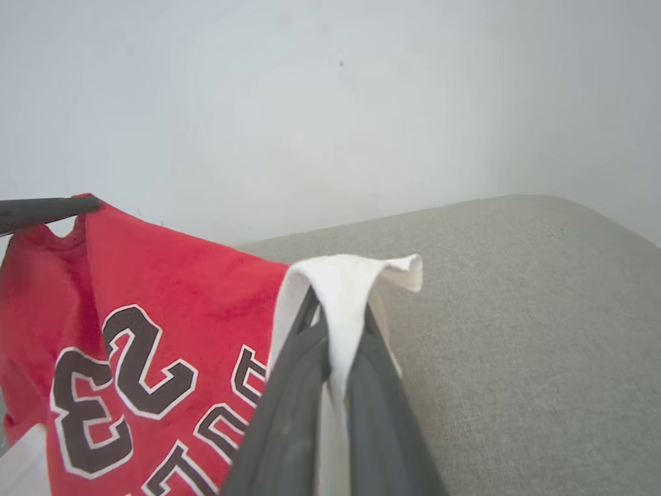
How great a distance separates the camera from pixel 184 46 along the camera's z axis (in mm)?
521

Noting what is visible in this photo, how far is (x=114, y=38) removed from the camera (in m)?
0.52

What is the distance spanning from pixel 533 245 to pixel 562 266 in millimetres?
38

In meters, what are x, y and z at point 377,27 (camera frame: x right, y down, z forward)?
(0.067, -0.311, 0.498)

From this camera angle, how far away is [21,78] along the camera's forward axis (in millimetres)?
544

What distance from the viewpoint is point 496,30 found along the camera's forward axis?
48.7 centimetres

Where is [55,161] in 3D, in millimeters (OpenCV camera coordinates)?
(-462, -145, 593)

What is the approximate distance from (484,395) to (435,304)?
0.293 ft

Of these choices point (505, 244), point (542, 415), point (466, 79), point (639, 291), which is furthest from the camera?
point (466, 79)

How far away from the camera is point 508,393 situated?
0.653 feet

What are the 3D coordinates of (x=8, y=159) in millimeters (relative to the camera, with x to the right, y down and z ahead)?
(-546, -150, 594)

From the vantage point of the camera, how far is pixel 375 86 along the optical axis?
52.6cm

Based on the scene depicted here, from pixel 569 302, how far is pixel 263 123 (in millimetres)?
483

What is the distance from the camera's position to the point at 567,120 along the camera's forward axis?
0.52m

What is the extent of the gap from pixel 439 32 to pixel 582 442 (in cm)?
52.6

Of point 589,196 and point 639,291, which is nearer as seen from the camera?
point 639,291

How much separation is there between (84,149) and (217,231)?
24.7 cm

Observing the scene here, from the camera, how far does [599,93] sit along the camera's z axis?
1.663 ft

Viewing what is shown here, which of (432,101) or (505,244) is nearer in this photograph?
(505,244)

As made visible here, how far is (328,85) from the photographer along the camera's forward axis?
1.737ft

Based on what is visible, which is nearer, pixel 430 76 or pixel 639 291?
pixel 639 291

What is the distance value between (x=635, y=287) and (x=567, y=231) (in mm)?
98

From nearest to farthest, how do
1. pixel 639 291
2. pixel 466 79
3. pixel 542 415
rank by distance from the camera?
pixel 542 415 → pixel 639 291 → pixel 466 79
